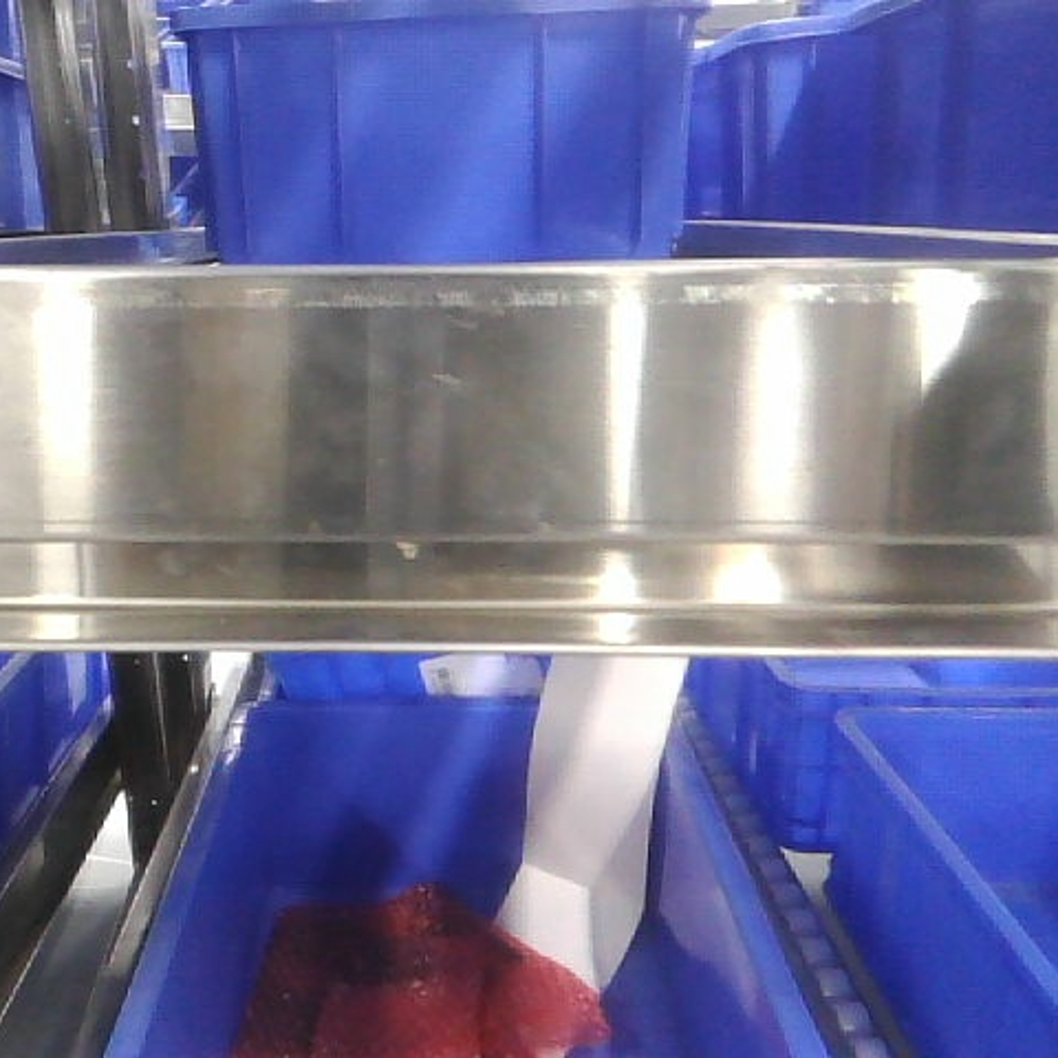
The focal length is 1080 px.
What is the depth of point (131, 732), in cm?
126.7
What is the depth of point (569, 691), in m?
0.868
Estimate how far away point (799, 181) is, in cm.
85.0
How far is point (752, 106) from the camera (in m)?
0.858
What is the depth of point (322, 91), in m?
0.734
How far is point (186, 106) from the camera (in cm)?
75.9
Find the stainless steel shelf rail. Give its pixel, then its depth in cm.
(574, 455), 27.2 cm
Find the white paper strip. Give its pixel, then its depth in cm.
(609, 717), 84.7 cm
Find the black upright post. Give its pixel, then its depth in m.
(93, 76), 0.989 m
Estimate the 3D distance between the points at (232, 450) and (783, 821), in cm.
87.2
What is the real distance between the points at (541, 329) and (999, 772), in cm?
83.2
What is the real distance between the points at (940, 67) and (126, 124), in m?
0.702
